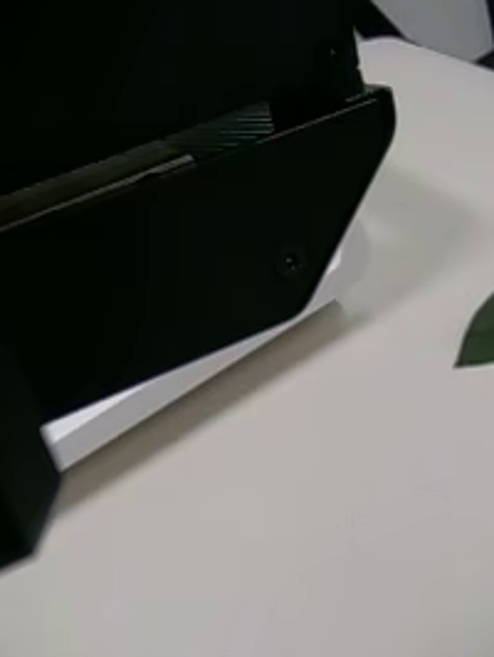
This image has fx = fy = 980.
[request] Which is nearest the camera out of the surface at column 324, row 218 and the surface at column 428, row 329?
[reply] the surface at column 324, row 218
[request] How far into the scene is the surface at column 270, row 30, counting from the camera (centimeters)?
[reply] about 9.4 cm
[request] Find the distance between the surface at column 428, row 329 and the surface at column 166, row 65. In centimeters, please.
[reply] about 50.7 cm
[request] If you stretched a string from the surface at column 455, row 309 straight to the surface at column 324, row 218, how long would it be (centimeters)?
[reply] about 50.4 cm
